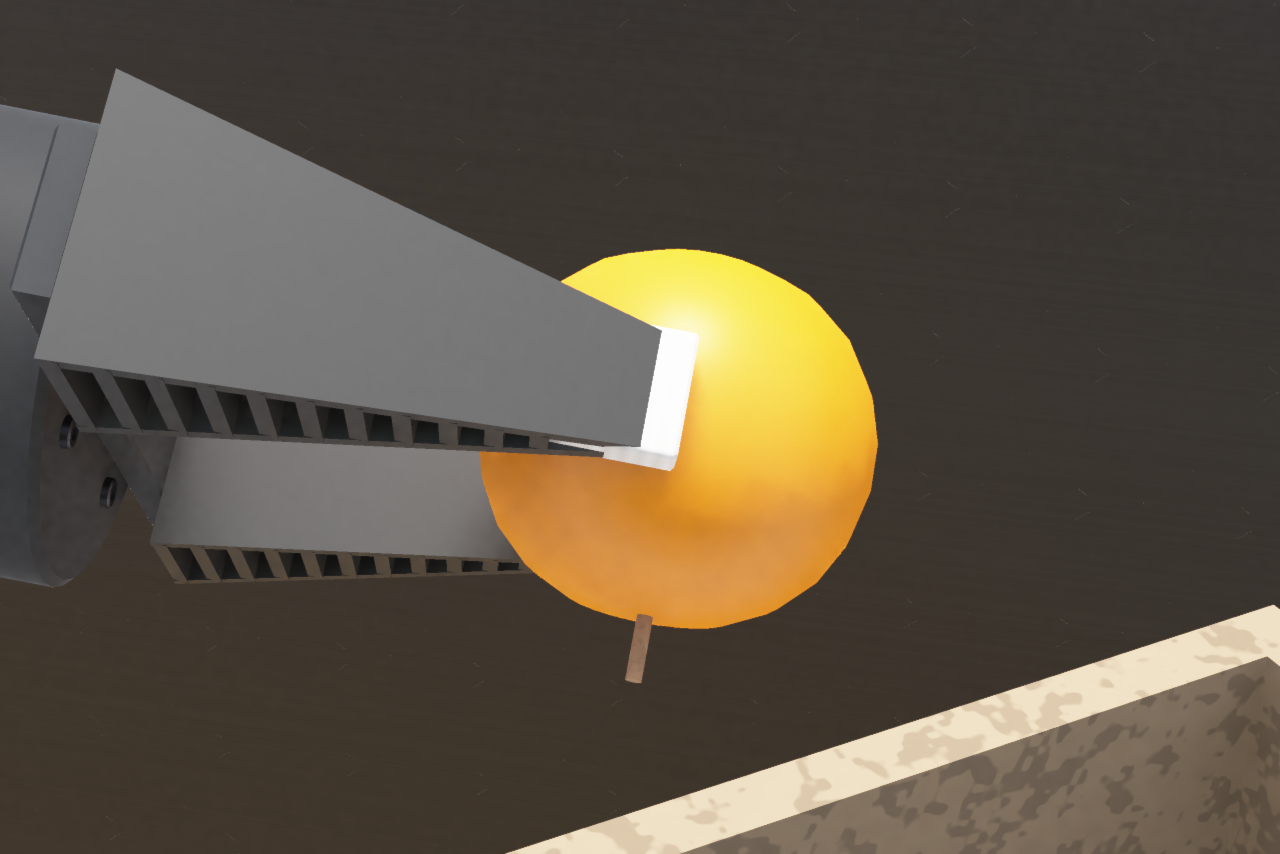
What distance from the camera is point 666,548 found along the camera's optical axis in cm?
30.3

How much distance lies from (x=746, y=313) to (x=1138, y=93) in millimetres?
325

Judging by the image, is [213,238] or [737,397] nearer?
[213,238]

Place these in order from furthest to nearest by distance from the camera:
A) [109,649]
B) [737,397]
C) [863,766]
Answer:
[109,649]
[737,397]
[863,766]

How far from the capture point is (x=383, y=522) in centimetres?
35.5

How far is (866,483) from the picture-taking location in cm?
32.0

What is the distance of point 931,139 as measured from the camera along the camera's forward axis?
0.615 meters

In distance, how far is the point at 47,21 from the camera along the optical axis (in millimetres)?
653

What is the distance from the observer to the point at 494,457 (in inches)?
12.42

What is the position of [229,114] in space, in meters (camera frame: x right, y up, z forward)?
(-0.129, 0.098, 0.657)

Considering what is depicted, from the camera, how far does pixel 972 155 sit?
615 millimetres

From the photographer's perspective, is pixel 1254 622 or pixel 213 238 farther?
pixel 213 238

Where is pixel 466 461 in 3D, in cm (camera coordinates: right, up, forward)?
(-3.0, -0.6, 35.9)

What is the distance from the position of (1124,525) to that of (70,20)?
0.368m

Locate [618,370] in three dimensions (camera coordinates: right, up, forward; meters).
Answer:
(-0.003, 0.008, 0.290)

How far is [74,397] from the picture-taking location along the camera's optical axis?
274 millimetres

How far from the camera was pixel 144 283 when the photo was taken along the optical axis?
0.267 m

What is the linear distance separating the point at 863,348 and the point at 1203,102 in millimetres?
128

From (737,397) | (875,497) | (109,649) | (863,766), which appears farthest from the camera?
(109,649)

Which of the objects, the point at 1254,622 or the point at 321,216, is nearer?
the point at 1254,622

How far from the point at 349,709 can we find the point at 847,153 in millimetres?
291

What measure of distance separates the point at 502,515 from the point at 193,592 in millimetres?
462

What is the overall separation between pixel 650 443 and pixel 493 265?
33mm
